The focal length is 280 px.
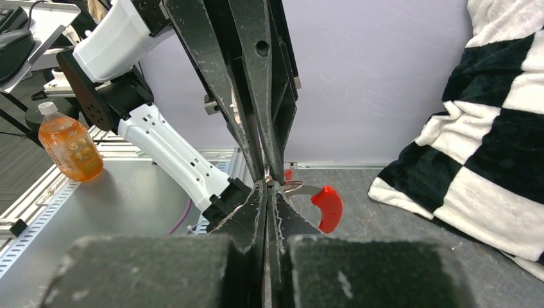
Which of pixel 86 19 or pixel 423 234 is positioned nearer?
pixel 86 19

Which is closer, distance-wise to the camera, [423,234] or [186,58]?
[423,234]

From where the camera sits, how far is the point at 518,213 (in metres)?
0.458

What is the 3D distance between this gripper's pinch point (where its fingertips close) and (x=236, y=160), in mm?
611

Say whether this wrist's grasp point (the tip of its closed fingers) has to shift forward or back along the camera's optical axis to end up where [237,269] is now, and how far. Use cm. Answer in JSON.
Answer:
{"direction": "back", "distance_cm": 10.9}

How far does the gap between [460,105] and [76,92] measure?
66.9 centimetres

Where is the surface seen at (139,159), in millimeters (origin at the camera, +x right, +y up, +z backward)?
(-366, -13, -771)

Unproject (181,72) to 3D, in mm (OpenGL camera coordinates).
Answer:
(-218, 202, -674)

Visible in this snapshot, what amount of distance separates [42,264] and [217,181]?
39.1 centimetres

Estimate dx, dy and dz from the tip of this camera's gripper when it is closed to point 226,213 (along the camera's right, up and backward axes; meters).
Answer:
(-0.067, -0.074, -0.284)

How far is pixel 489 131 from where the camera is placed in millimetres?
479

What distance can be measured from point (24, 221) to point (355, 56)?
2.715 feet

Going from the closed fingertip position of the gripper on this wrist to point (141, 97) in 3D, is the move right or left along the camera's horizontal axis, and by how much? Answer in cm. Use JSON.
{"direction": "left", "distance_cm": 20.7}

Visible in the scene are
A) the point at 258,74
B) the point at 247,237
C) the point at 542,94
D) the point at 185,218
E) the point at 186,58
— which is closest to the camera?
the point at 247,237

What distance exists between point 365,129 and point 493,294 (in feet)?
1.395

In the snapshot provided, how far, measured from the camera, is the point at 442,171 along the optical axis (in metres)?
0.547

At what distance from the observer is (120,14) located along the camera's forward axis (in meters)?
0.302

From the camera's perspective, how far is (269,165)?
0.531ft

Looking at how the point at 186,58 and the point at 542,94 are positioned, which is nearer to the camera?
the point at 542,94

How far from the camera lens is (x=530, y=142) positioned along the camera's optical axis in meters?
0.436

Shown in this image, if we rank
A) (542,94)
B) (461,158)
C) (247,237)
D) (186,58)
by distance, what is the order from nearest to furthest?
(247,237)
(542,94)
(461,158)
(186,58)

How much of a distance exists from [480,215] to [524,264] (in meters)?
0.102

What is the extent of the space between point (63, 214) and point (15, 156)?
7.246ft

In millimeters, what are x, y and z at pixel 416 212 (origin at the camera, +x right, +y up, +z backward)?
(309, -121, -586)

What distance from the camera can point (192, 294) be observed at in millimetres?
30

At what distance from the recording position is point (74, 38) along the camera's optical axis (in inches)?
17.56

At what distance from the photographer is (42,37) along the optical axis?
16.91 inches
